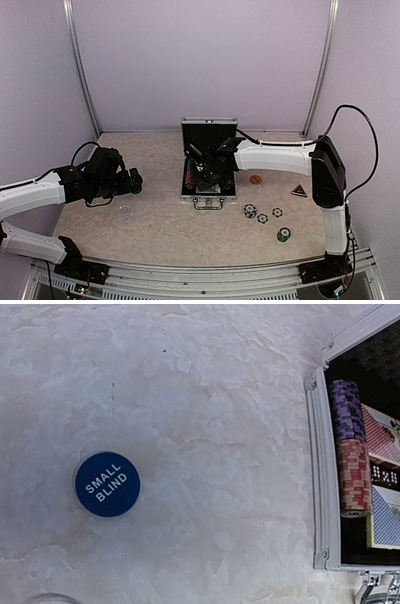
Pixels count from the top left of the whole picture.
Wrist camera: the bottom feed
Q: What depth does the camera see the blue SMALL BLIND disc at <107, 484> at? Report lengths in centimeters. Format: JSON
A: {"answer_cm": 22.5}
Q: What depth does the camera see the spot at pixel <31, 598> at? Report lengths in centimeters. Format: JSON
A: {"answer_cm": 18.0}
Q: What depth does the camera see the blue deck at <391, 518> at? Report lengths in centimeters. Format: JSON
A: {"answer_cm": 28.6}
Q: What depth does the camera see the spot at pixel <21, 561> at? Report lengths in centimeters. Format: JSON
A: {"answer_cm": 18.6}
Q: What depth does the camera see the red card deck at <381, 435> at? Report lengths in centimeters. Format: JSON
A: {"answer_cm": 32.3}
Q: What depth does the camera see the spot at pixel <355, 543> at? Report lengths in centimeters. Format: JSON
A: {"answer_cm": 26.2}
